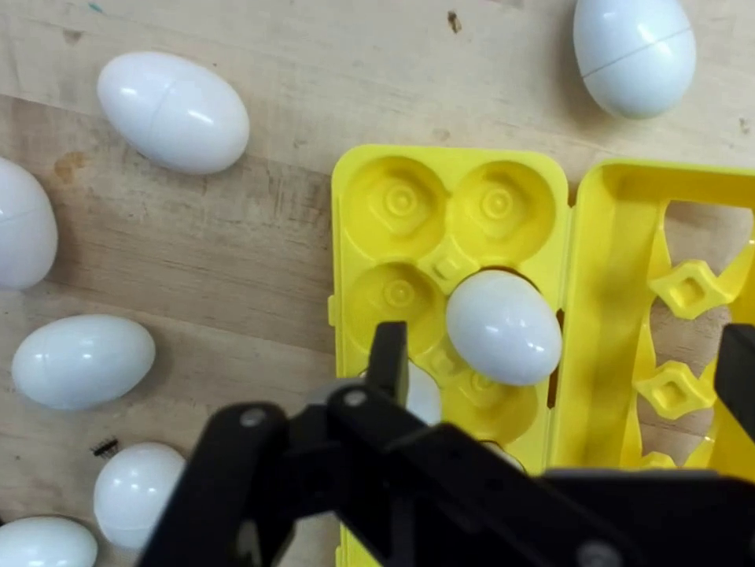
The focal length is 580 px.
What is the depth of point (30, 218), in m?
0.256
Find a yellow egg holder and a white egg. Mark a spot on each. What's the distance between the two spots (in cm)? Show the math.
Yellow egg holder: at (443, 211), depth ≈ 26.4 cm
White egg: at (84, 359), depth ≈ 26.6 cm
Offset across the image ≈ 17.9 cm
Depth offset = 26.6 − 26.4 = 0.2 cm
Straight-line distance = √(offset across the image² + depth offset²) = √(17.9² + 0.2²) = 17.9 cm
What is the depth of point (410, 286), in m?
0.290
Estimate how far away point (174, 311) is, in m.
0.299
